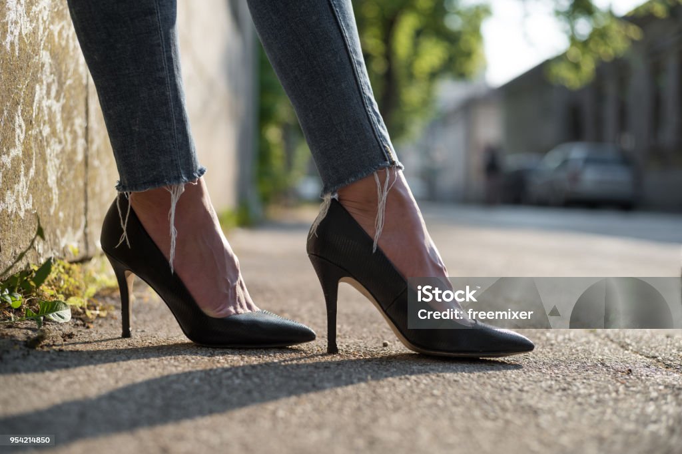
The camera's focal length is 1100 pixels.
Between the black high heel shoe at (x=391, y=293) and the loose white thread at (x=172, y=218), the distance is 9.1 in.
Measured from the camera, the loose white thread at (x=172, y=218) is 43.5 in away.
The range from the camera to the black high heel shoe at (x=391, y=293) is 43.5 in.
The point at (x=288, y=8) lies at roughly 43.1 in from the camera.
Seen from the camera, the point at (x=16, y=88) lies at a depth of 44.4 in.
distance from the point at (x=367, y=171) to the point at (x=35, y=275) is roughly 14.0 in
The distance from the camera to the point at (x=35, y=275) is 44.5 in.
Taking depth into account, the point at (x=288, y=8) and the point at (x=16, y=88) are 11.5 in apart.
